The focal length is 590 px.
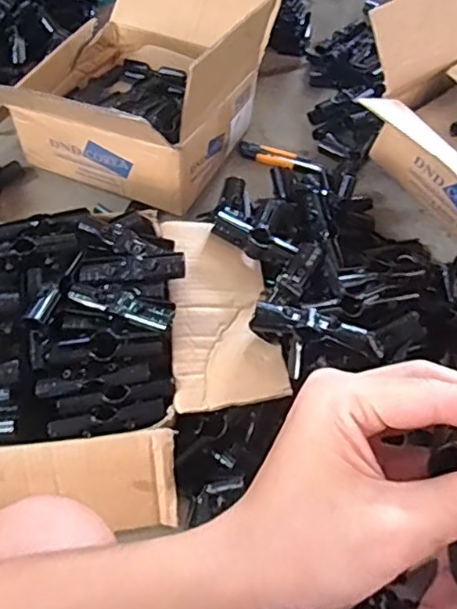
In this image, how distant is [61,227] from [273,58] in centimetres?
65.5

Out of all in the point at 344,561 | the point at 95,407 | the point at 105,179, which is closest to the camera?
the point at 344,561

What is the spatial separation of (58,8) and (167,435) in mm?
911

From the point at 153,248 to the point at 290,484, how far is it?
540 mm

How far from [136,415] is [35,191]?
49.4 cm

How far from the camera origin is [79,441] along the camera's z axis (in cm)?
68.3

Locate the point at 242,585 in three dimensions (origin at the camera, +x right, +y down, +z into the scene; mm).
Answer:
(5, 107, 249)

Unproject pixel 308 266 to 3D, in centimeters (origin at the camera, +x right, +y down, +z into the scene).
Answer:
(10.2, -5.0, 75.3)

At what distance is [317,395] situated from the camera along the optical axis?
0.856 ft

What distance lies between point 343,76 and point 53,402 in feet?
2.656

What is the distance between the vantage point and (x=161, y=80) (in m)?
1.019

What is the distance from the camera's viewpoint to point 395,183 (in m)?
1.038

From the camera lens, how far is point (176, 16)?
1.001 m

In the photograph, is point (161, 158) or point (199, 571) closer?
point (199, 571)

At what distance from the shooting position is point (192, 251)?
2.600 feet

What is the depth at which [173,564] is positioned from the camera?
0.855 feet

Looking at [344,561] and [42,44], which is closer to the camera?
[344,561]

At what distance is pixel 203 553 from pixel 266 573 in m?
0.028

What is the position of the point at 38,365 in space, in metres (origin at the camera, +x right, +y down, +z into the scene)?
(-0.222, 0.068, 0.694)

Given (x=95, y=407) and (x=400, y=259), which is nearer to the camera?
(x=95, y=407)

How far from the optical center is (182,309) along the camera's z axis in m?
0.752

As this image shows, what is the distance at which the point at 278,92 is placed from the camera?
1.134 metres

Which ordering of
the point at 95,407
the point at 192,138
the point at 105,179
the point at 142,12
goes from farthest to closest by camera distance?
the point at 142,12, the point at 105,179, the point at 192,138, the point at 95,407
